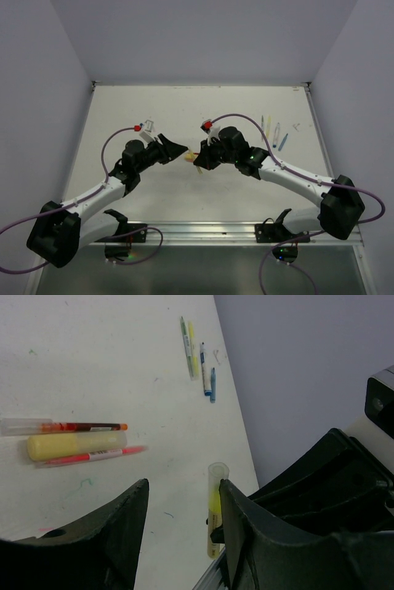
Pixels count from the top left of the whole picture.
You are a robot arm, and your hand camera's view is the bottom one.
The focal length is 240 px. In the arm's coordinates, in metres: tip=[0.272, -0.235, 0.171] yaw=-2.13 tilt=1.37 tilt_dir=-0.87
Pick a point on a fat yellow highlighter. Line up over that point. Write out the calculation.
Fat yellow highlighter: pixel (77, 444)
Spot straight below the gripper: (51, 502)
Error right in the image ≈ 0.006 m
Error up in the image ≈ 0.059 m
Image right, in the arm's axes = (cos(yaw), sin(yaw)) = (cos(-2.13), sin(-2.13)) = (-0.531, -0.848)
Image up, in the arm's axes = (-sin(yaw), cos(yaw)) = (0.848, -0.531)
Move = error right × image right + error up × image up = 0.006 × (-0.531, -0.848) + 0.059 × (0.848, -0.531) = (0.047, -0.036) m
Goal = tip + move = (0.272, -0.235) + (0.047, -0.036) = (0.319, -0.271) m
Length of the move = √(0.047² + (-0.036)²) = 0.059 m
Lined up already (within 0.02 m)? 0.059 ≥ 0.02, so no
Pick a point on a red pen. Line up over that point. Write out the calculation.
Red pen: pixel (79, 425)
Spot straight below the gripper: (51, 502)
Error right in the image ≈ 0.009 m
Error up in the image ≈ 0.085 m
Image right, in the arm's axes = (cos(yaw), sin(yaw)) = (cos(-2.13), sin(-2.13)) = (-0.531, -0.848)
Image up, in the arm's axes = (-sin(yaw), cos(yaw)) = (0.848, -0.531)
Move = error right × image right + error up × image up = 0.009 × (-0.531, -0.848) + 0.085 × (0.848, -0.531) = (0.067, -0.053) m
Goal = tip + move = (0.272, -0.235) + (0.067, -0.053) = (0.339, -0.288) m
Length of the move = √(0.067² + (-0.053)²) = 0.085 m
Lined up already (within 0.02 m)? 0.085 ≥ 0.02, so no
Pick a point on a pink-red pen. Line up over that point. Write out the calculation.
Pink-red pen: pixel (92, 456)
Spot straight below the gripper: (51, 502)
Error right in the image ≈ 0.031 m
Error up in the image ≈ 0.055 m
Image right, in the arm's axes = (cos(yaw), sin(yaw)) = (cos(-2.13), sin(-2.13)) = (-0.531, -0.848)
Image up, in the arm's axes = (-sin(yaw), cos(yaw)) = (0.848, -0.531)
Move = error right × image right + error up × image up = 0.031 × (-0.531, -0.848) + 0.055 × (0.848, -0.531) = (0.030, -0.055) m
Goal = tip + move = (0.272, -0.235) + (0.030, -0.055) = (0.302, -0.290) m
Length of the move = √(0.030² + (-0.055)²) = 0.063 m
Lined up already (within 0.02 m)? 0.063 ≥ 0.02, so no
